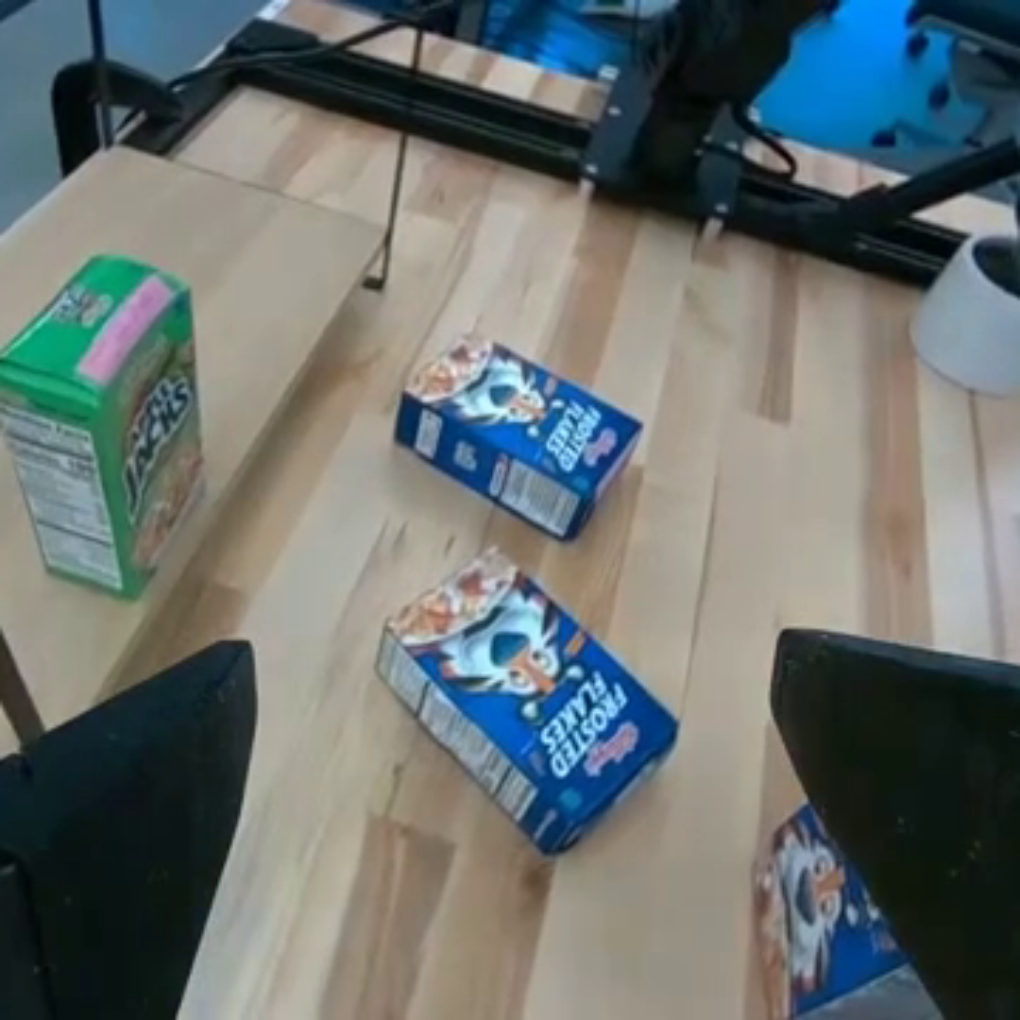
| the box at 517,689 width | 0.08 m |
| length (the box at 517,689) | 0.12 m |
